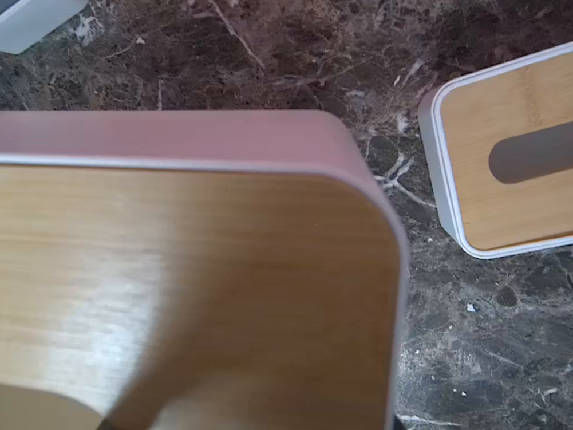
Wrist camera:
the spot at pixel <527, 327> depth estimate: 36.8 centimeters
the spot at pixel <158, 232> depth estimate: 6.4 centimeters
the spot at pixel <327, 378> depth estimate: 6.9 centimeters
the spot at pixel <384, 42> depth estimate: 33.7 centimeters
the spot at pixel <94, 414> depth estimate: 7.9 centimeters
